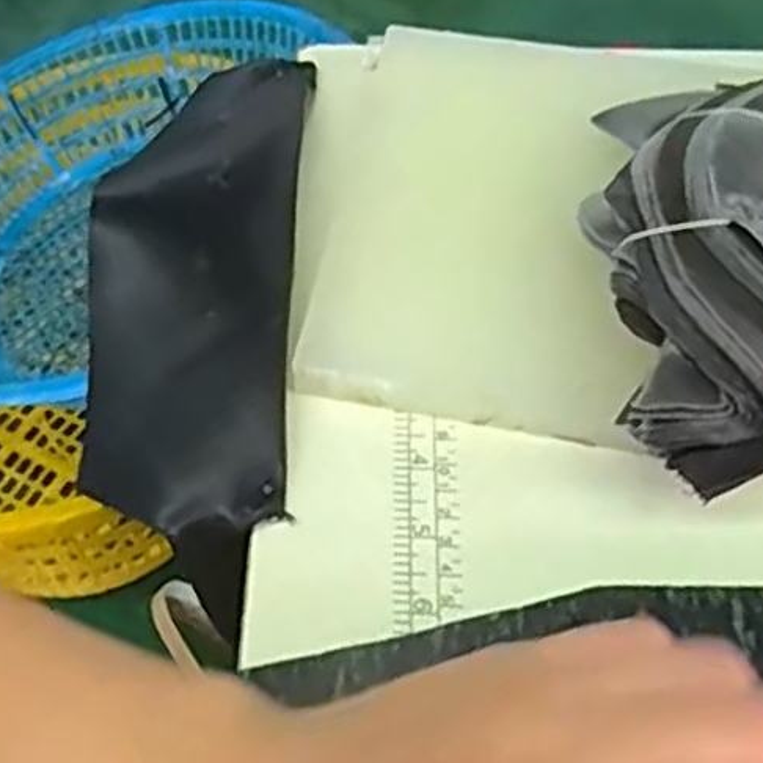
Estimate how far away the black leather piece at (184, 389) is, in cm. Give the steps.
Edge pixels: (273, 60), (234, 649)
Physical size ~ 23.1 cm
Apparent size = sqrt((273 - 234)**2 + (649 - 60)**2) = 590 px
Focal length ~ 1010 px
Depth = focal length * physical size / apparent size = 1010 * 23.1 / 590 = 39.5 cm
